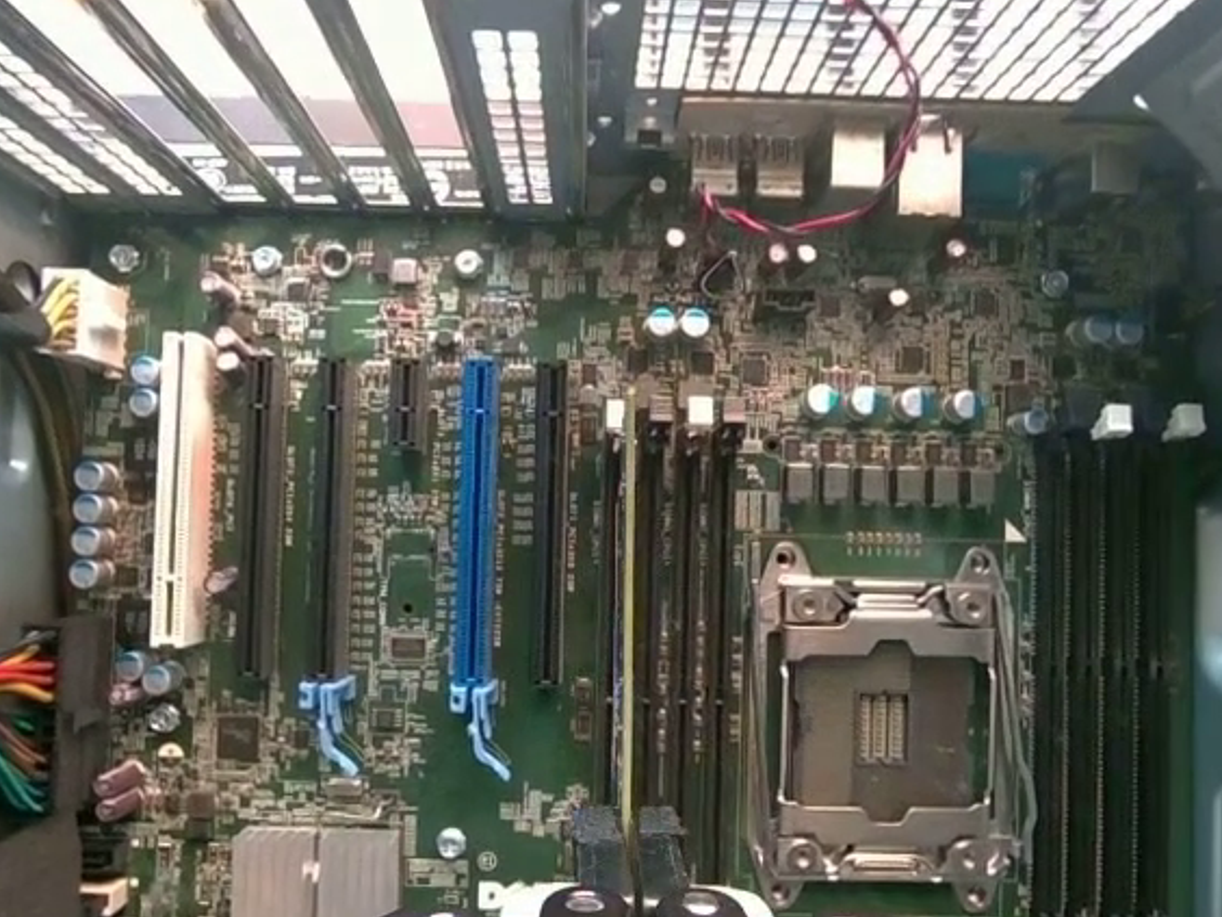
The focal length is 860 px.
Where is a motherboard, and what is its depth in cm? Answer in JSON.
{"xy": [488, 530], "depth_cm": 23.8}
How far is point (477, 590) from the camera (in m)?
0.23
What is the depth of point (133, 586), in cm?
24.4
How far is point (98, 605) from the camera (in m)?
0.24
